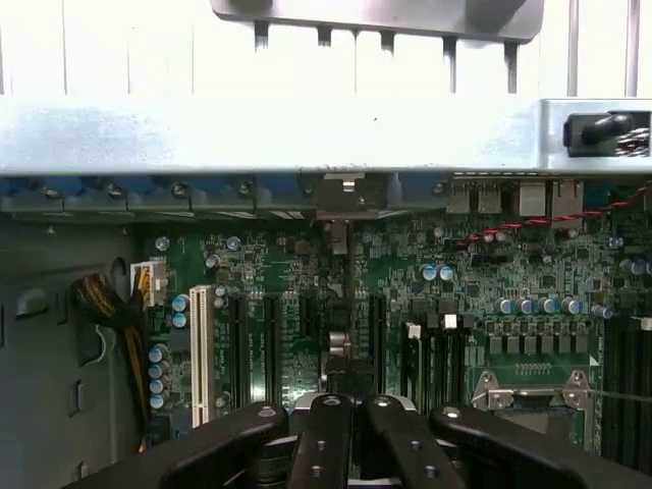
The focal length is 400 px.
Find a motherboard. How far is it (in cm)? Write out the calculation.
Position in the image: (490, 323)
Edges: (149, 333), (604, 330)
Apparent size = √((604 − 149)² + (333 − 330)²) = 455 px
Actual size ≈ 27.1 cm
Distance from the camera = focal length × actual size / apparent size = 400 × 27.1 / 455 = 23.8 cm
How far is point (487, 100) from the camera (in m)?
0.09
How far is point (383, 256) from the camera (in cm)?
23.6
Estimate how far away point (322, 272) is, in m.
0.23
